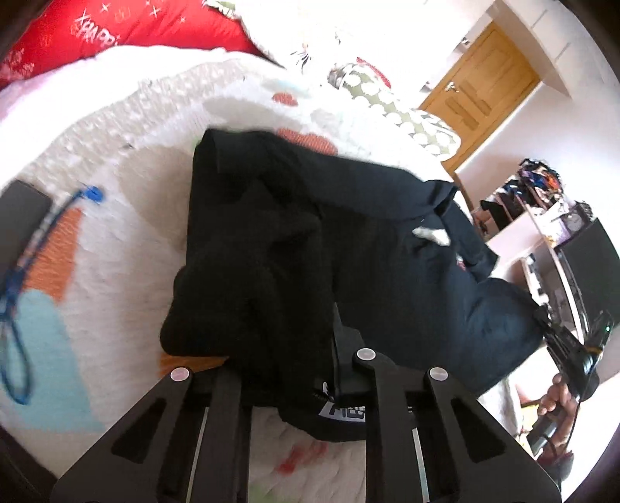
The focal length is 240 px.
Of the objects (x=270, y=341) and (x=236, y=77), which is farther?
(x=236, y=77)

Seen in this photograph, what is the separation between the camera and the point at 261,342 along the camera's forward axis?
87 mm

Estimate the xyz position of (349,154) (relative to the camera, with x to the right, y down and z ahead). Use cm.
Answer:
(6.4, -14.9, 33.6)

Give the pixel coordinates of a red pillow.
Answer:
(116,31)

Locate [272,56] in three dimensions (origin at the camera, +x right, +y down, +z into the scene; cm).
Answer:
(-8.6, -48.7, 43.8)

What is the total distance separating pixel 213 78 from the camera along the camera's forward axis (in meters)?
0.29

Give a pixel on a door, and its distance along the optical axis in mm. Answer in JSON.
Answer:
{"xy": [477, 89], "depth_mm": 1713}

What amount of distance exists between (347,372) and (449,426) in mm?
41

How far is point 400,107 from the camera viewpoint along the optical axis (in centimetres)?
52.7

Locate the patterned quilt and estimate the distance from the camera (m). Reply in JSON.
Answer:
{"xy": [116, 232], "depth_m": 0.128}

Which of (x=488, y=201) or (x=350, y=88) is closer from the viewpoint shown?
(x=350, y=88)

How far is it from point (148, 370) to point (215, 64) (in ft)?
1.62

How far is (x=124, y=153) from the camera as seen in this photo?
160mm

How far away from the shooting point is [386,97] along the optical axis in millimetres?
511

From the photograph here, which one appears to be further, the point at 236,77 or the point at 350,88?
the point at 350,88

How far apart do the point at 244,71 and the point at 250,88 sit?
9.6 centimetres

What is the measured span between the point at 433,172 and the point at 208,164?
526 mm

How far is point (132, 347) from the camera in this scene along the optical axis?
100mm

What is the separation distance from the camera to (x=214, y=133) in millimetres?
168

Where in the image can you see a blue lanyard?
[16,294]

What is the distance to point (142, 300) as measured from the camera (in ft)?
0.39
